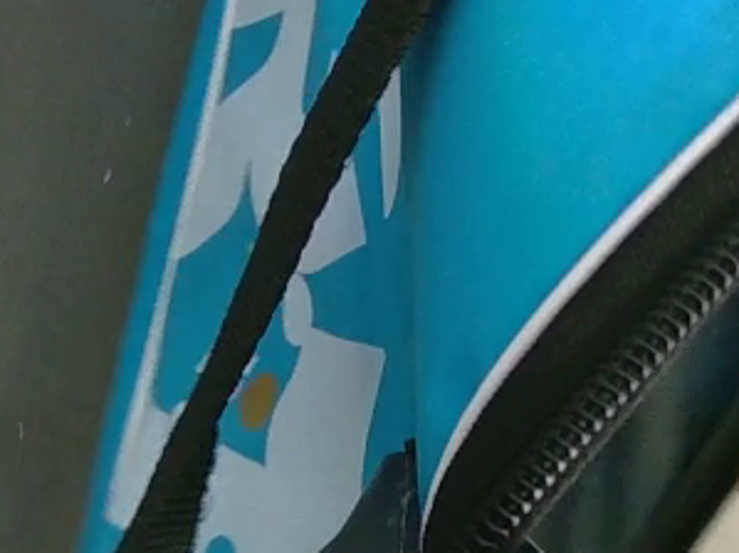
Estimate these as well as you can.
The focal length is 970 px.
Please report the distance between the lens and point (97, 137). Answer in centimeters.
24.8 centimeters
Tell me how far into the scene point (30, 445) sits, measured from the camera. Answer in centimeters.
25.5 centimeters
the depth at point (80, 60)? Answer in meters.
0.241 meters
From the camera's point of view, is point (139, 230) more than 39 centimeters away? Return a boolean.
False
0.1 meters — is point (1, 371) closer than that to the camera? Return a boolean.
False
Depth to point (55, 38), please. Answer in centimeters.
23.5 centimeters
